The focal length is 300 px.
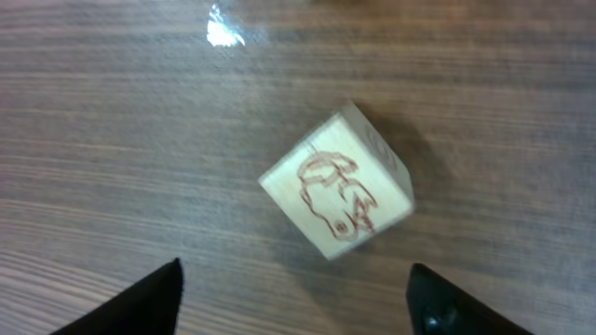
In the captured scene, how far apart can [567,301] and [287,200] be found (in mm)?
104

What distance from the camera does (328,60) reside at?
9.7 centimetres

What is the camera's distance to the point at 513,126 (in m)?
0.089

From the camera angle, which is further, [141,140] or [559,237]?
[141,140]

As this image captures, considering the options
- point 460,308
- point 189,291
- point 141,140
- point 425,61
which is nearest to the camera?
point 460,308

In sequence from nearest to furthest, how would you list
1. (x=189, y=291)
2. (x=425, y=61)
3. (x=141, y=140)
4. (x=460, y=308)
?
1. (x=460, y=308)
2. (x=425, y=61)
3. (x=141, y=140)
4. (x=189, y=291)

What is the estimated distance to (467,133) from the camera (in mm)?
93

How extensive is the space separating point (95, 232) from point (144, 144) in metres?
0.064

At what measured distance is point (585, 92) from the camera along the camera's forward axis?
0.082m

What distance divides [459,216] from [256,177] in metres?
0.074

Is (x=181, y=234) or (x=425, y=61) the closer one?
(x=425, y=61)

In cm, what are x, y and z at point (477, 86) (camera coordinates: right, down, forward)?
(5.4, -2.4, 8.9)

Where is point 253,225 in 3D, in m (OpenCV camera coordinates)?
(-0.017, 0.025, 0.126)

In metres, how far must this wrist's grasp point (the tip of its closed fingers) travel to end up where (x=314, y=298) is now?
0.043

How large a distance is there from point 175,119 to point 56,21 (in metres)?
0.062

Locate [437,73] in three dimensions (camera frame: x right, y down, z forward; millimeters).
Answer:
(43, -28, 90)

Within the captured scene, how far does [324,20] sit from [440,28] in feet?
0.112

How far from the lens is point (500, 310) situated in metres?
0.110

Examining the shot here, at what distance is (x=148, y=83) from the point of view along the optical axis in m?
0.118

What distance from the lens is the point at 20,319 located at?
20.2 cm

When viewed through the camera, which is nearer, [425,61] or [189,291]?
[425,61]

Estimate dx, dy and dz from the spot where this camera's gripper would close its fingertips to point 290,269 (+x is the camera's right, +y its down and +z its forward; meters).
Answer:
(-0.002, 0.009, 0.034)

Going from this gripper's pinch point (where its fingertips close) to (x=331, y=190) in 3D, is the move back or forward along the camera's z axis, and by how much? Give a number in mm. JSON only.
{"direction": "back", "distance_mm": 17}

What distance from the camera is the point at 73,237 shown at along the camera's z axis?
16.0 cm

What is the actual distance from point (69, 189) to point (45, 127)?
3.2cm

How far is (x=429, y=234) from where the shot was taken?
0.352 ft

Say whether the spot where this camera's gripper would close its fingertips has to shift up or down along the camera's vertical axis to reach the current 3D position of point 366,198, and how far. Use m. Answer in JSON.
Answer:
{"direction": "up", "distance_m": 0.027}
